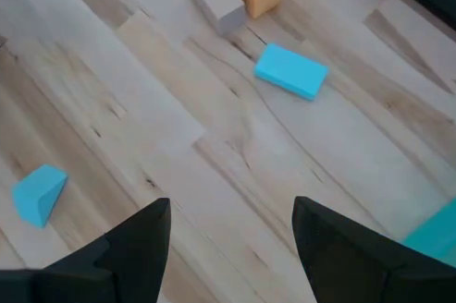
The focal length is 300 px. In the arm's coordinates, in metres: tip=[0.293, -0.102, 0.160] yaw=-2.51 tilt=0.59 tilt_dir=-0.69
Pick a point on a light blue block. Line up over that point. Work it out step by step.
Light blue block: pixel (290, 69)
Spot straight below the gripper: (247, 219)
Gap right in the picture ≈ 0.044 m
Gap up in the picture ≈ 0.133 m
Picture right, in the arm's axes = (cos(yaw), sin(yaw)) = (cos(-2.51), sin(-2.51)) = (-0.807, -0.590)
Picture up, in the arm's axes = (-sin(yaw), cos(yaw)) = (0.590, -0.807)
Move = gap right · picture right + gap up · picture up = 0.044 · (-0.807, -0.590) + 0.133 · (0.590, -0.807) = (0.043, -0.133) m
Target = tip + move = (0.293, -0.102) + (0.043, -0.133) = (0.336, -0.235) m
Distance to move = √(0.043² + (-0.133)²) = 0.140 m
Lined up already (within 0.02 m)? 0.140 ≥ 0.02, so no
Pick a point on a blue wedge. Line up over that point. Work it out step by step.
Blue wedge: pixel (41, 192)
Spot straight below the gripper: (247, 219)
Gap right in the picture ≈ -0.188 m
Gap up in the picture ≈ 0.024 m
Picture right, in the arm's axes = (cos(yaw), sin(yaw)) = (cos(-2.51), sin(-2.51)) = (-0.807, -0.590)
Picture up, in the arm's axes = (-sin(yaw), cos(yaw)) = (0.590, -0.807)
Move = gap right · picture right + gap up · picture up = -0.188 · (-0.807, -0.590) + 0.024 · (0.590, -0.807) = (0.166, 0.092) m
Target = tip + move = (0.293, -0.102) + (0.166, 0.092) = (0.459, -0.010) m
Distance to move = √(0.166² + 0.092²) = 0.190 m
Lined up already (within 0.02 m)? 0.190 ≥ 0.02, so no
